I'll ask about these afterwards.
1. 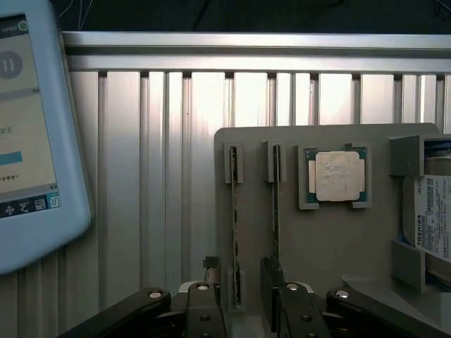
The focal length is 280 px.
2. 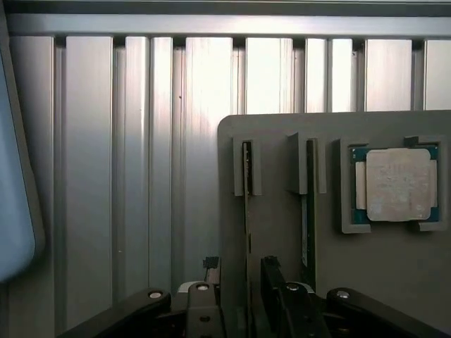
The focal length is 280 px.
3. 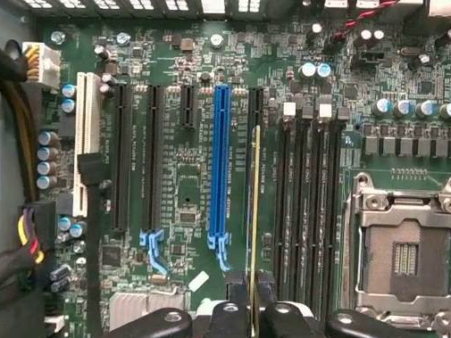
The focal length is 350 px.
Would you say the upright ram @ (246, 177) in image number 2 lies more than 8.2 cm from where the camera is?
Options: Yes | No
Yes

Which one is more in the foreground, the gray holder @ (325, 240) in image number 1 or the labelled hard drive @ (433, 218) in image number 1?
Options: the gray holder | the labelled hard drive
the labelled hard drive

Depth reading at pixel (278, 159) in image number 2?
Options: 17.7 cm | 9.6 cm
17.7 cm

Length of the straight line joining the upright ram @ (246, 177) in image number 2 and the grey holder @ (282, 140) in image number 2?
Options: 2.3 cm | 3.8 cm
3.8 cm

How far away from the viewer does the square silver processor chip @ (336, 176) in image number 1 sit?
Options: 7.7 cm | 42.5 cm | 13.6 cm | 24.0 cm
24.0 cm

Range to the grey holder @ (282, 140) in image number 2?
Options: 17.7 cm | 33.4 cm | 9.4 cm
17.7 cm

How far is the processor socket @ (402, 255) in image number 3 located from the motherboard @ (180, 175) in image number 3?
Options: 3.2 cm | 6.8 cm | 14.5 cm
14.5 cm

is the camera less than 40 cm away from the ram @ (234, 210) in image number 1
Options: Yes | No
Yes

